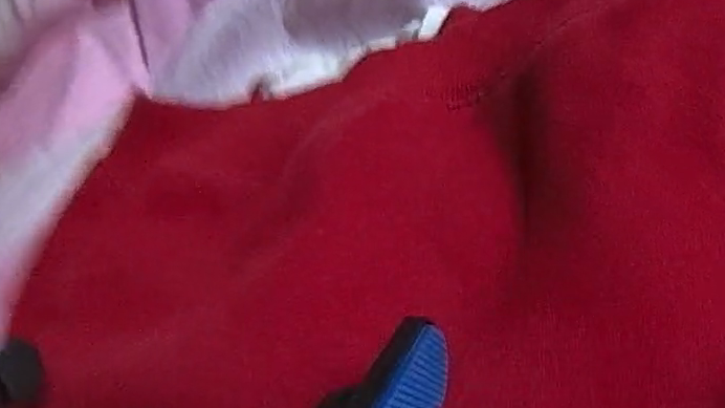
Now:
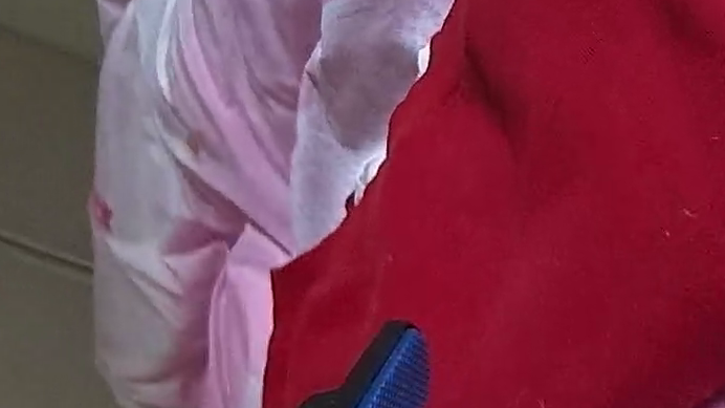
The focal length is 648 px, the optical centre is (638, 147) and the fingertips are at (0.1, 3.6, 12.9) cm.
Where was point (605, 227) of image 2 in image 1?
[599, 374]
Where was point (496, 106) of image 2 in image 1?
[524, 161]
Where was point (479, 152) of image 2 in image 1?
[477, 190]
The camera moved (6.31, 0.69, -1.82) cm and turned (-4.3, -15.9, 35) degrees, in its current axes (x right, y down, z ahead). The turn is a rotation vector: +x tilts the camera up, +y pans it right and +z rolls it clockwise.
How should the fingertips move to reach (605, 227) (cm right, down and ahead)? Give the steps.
Same point in image 1: (599, 374)
Lens distortion: small
Without the rotation = (599, 374) rotated by (4.3, 15.9, -35) degrees = (897, 259)
Disparity in x = 897 - 605 = 292 px
Pixels from centre = 897 - 638 = 259 px
Depth = (focal length * move right - pixels from centre * move ahead) / disparity = (648 * 6.31 - 259 * (-1.82)) / 292 = (4088.88 - (-471.38)) / 292 = 4560.26 / 292 = 15.6 cm
Right of the camera = (x - centre x) * depth / focal length = (605 - 638) * 15.6 / 648 = -0.8 cm
Down from the camera = (y - centre y) * depth / focal length = (227 - 147) * 15.6 / 648 = 1.9 cm
Offset = (right, down, depth) - fingertips = (-0.8, 1.9, 15.6) - (0.1, 3.6, 12.9) = (-0.9, -1.7, 2.7) cm
Would the fingertips close on that exact spot? no
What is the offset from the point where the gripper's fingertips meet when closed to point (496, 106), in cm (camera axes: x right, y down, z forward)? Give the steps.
Same point in image 1: (524, 161)
Lens distortion: small
Without the rotation = (524, 161) rotated by (4.3, 15.9, -35) degrees = (708, 124)
Disparity in x = 708 - 496 = 212 px
Pixels from centre = 708 - 638 = 70 px
Depth = (focal length * move right - pixels from centre * move ahead) / disparity = (648 * 6.31 - 70 * (-1.82)) / 212 = (4088.88 - (-127.4)) / 212 = 4216.28 / 212 = 19.9 cm
Right of the camera = (x - centre x) * depth / focal length = (496 - 638) * 19.9 / 648 = -4.4 cm
Down from the camera = (y - centre y) * depth / focal length = (106 - 147) * 19.9 / 648 = -1.3 cm
Offset = (right, down, depth) - fingertips = (-4.4, -1.3, 19.9) - (0.1, 3.6, 12.9) = (-4.5, -4.9, 7.0) cm
Would the fingertips close on that exact spot? no
